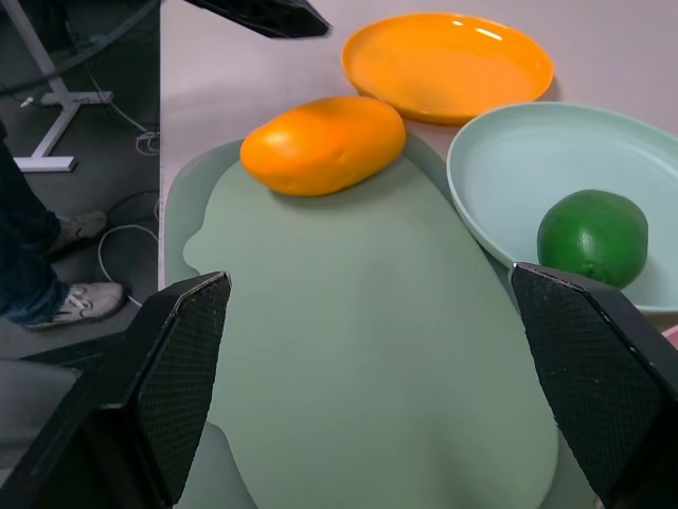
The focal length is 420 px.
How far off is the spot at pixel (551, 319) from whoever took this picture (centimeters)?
Roughly 8.4 centimeters.

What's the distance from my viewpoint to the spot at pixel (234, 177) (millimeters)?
Roughly 305 millimeters.

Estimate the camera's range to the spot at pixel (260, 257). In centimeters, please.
Roughly 26.3 centimeters.

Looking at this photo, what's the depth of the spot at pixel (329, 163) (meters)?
Roughly 0.257 meters.

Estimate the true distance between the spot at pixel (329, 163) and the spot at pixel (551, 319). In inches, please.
Roughly 7.5 inches.

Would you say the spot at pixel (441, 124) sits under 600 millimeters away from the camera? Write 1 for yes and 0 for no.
1

